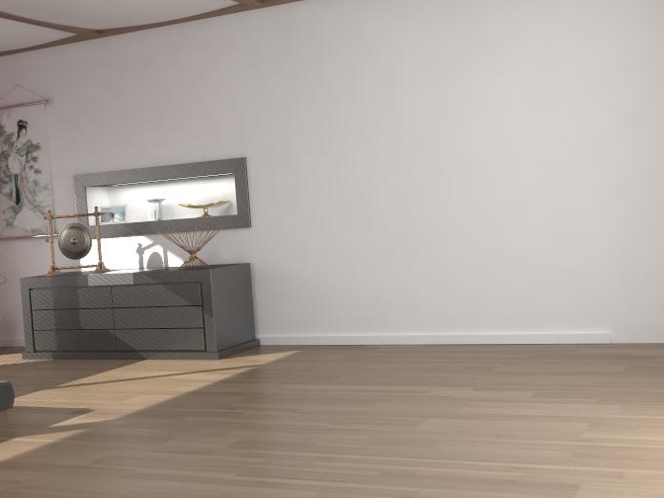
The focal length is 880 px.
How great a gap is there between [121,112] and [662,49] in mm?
4013

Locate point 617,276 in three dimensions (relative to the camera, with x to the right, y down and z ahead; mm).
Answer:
(1737, 166, 5270)

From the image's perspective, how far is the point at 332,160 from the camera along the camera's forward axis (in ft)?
19.9

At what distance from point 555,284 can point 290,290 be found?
190 centimetres

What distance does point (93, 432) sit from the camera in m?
4.10

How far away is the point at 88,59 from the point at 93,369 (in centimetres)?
252

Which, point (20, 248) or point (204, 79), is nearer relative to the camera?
point (204, 79)

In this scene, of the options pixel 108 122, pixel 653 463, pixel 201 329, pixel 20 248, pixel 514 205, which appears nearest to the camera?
pixel 653 463

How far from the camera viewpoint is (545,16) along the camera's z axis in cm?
535

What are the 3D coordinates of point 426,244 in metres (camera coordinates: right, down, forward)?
(0.63, -0.03, 5.81)

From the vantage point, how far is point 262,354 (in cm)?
600

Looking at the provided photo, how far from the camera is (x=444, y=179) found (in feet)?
18.8

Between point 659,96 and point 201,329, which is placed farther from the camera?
point 201,329

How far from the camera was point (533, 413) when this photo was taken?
3.75 m

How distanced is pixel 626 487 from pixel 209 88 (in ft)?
15.1

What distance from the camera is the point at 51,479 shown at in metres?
3.38

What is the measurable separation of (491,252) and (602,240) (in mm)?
706

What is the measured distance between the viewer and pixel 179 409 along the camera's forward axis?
444 centimetres

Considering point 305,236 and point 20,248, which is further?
point 20,248

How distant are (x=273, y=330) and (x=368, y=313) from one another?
2.53ft

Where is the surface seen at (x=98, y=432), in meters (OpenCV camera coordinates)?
(-1.07, 0.84, 4.09)

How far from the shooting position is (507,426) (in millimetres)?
3574

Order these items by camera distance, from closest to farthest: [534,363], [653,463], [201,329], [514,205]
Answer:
[653,463]
[534,363]
[514,205]
[201,329]
